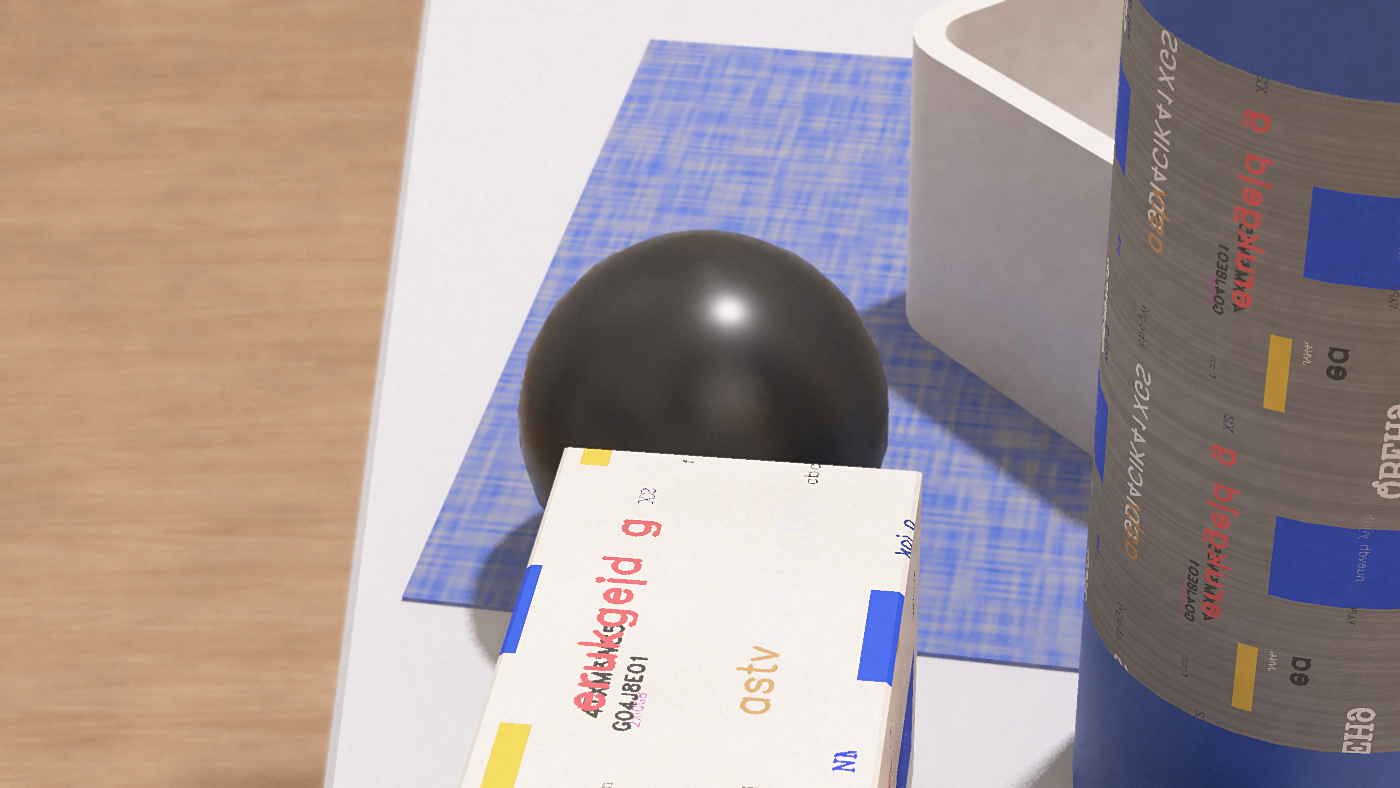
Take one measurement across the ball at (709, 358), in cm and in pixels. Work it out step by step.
Real span: about 6.2 cm
Opposite edges: (522, 382), (871, 338)
Span in the image = sqrt((871 - 522)^2 + (382 - 338)^2) = 352 px
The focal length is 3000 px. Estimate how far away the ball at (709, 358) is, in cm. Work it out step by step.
Depth = focal length * real span / span in the image = 3000 * 6.2 / 352 = 52.8 cm
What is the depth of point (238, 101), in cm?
209.6
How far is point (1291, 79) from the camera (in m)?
0.394
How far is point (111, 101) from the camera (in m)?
2.099
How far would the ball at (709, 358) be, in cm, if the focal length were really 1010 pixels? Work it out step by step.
Depth = focal length * real span / span in the image = 1010 * 6.2 / 352 = 17.8 cm
